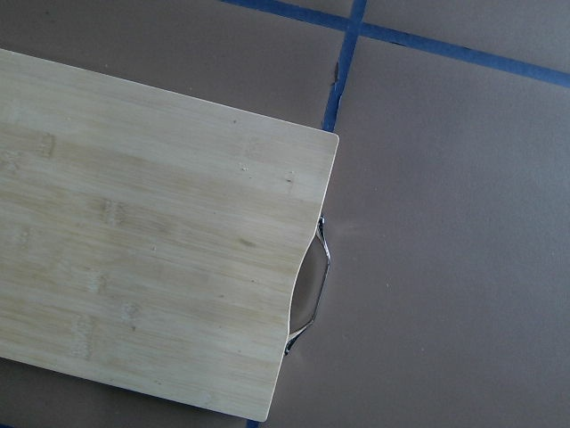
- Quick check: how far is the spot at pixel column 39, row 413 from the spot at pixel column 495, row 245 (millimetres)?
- 410 millimetres or so.
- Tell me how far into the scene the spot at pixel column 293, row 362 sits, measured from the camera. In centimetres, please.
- Close to 34.6 centimetres.
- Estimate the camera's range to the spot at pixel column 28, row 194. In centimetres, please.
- Around 32.5 centimetres.
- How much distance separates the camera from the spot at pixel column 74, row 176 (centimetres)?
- 32.3 centimetres or so.
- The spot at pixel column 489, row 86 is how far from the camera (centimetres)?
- Approximately 32.6 centimetres.
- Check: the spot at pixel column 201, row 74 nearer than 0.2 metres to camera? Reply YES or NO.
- NO
